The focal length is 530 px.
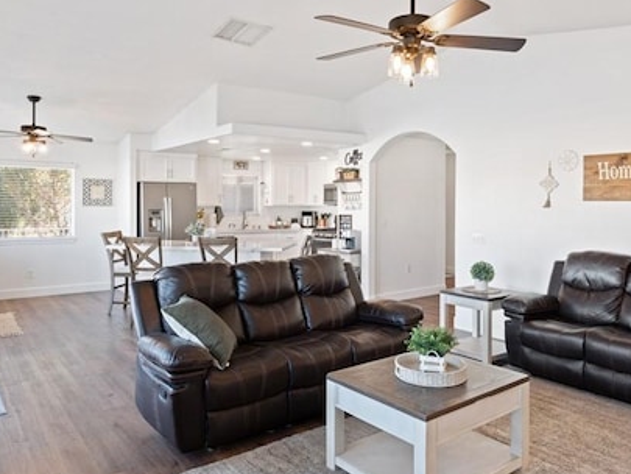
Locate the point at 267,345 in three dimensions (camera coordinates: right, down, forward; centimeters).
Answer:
(-33, 74, 375)

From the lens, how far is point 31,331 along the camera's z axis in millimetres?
6164

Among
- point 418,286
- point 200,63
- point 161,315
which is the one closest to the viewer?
point 161,315

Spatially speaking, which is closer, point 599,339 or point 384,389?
point 384,389

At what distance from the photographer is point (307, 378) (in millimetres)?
3486

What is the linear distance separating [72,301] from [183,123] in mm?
3037

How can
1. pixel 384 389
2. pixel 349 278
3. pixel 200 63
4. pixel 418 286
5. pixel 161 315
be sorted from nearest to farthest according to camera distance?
pixel 384 389 < pixel 161 315 < pixel 349 278 < pixel 200 63 < pixel 418 286

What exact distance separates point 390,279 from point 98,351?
4.07 meters

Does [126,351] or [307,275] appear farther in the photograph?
[126,351]

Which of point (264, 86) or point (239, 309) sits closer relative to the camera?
point (239, 309)

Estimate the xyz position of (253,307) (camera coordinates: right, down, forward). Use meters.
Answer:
(-0.46, 0.51, 3.98)

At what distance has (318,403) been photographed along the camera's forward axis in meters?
3.56

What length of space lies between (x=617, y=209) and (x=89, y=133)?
7164 mm

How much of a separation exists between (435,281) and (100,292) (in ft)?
17.4

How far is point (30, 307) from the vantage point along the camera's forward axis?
7.43 meters

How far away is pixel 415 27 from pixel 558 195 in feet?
9.94

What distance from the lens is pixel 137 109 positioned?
279 inches

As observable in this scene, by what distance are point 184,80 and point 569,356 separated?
192 inches

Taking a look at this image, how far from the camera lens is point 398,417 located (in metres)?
2.56

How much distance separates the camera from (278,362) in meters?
3.40

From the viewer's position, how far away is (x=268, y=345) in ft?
12.3

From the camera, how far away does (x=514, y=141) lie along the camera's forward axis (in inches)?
215

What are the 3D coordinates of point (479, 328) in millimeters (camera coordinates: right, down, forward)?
(1682, 925, 5451)
